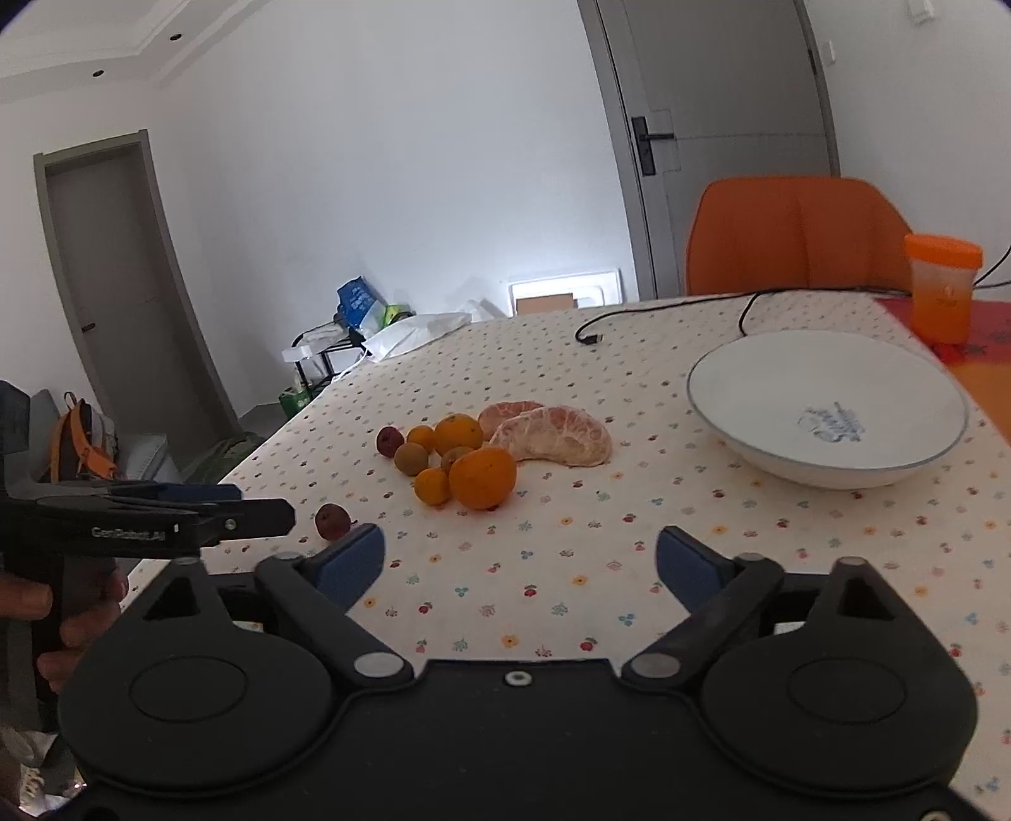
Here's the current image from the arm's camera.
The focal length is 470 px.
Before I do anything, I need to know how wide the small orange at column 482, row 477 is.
4.4 cm.

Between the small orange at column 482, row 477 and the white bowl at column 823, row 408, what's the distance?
25.5 cm.

